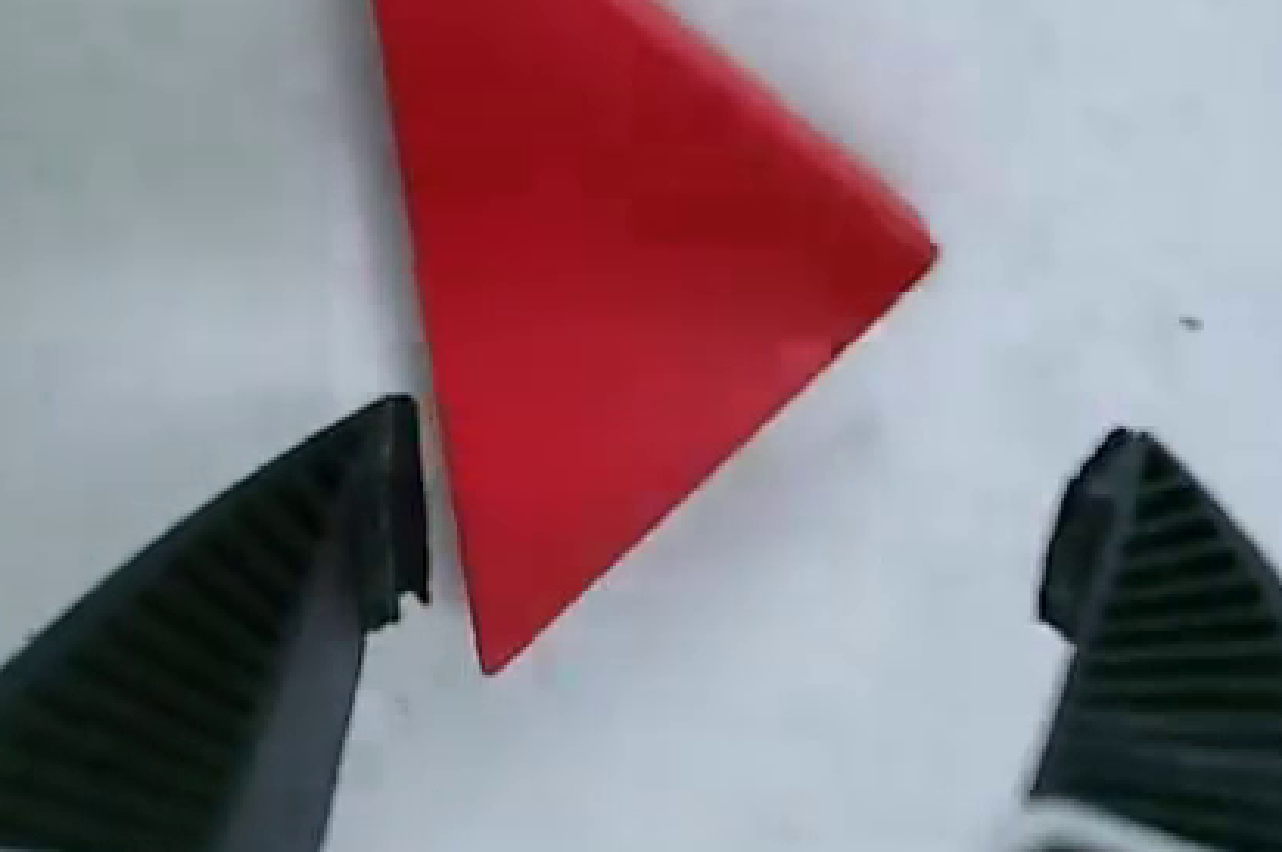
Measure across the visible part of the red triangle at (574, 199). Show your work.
Actual size ~ 4.0 cm
Endpoints: (411, 227), (843, 155)
Apparent size = sqrt((843 - 411)**2 + (227 - 155)**2) = 438 px
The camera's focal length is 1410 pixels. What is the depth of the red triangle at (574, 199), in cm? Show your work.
Distance from the camera = focal length * actual size / apparent size = 1410 * 4.0 / 438 = 12.9 cm
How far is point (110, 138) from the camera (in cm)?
13.8
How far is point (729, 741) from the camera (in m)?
0.172
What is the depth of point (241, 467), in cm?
15.6
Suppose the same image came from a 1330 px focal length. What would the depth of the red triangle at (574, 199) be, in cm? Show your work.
Distance from the camera = focal length * actual size / apparent size = 1330 * 4.0 / 438 = 12.1 cm
